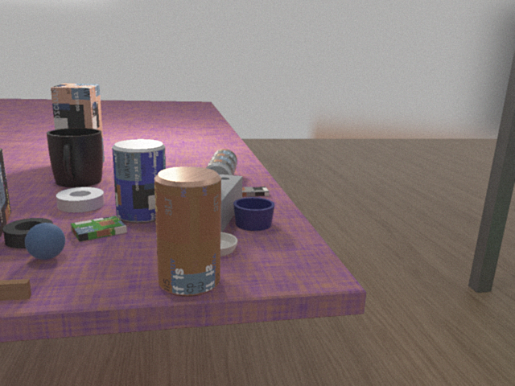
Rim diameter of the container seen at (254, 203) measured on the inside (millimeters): 52 millimeters
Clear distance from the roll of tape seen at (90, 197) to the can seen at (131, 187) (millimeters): 42 millimeters
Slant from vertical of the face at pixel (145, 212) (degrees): 0°
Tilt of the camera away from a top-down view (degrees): 73°
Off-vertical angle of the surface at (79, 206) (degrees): 0°
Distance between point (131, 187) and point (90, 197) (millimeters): 107 millimeters
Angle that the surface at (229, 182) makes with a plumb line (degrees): 88°
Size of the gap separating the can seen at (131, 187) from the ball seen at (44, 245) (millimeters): 110 millimeters
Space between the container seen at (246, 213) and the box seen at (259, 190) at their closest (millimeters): 103 millimeters
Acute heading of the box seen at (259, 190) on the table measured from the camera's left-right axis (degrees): 11°
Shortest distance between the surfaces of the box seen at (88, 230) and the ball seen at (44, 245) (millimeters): 31 millimeters
